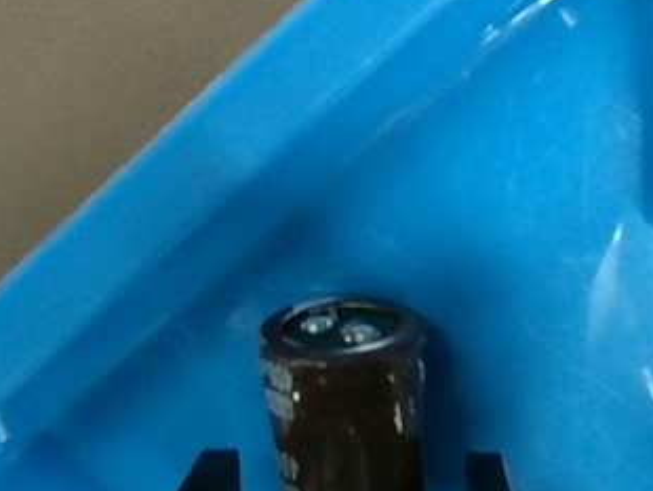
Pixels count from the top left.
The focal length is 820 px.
- Given the point at column 371, row 485 and the point at column 182, row 443, return the one farther from the camera. Tell me briefly.
- The point at column 182, row 443.
- Are the camera and the point at column 226, row 334 less than 0.26 m apart? (yes/no)
- Yes.
- What's the depth to the point at column 555, row 199 in m? Answer in a sentence.
- I'd estimate 0.145 m.
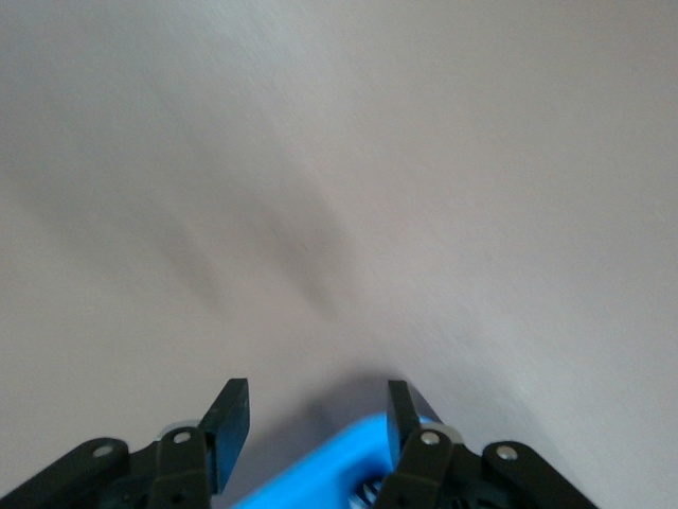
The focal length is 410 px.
- Given the point at column 53, row 470 and the point at column 270, row 457, return the one farther from the camera. Tell me briefly.
- The point at column 270, row 457.
- Are the camera and the point at column 7, row 156 less than 0.094 m apart? (yes/no)
- No.
- What's the depth to the point at column 267, row 305 in m? Answer in a sentence.
- I'd estimate 0.229 m.
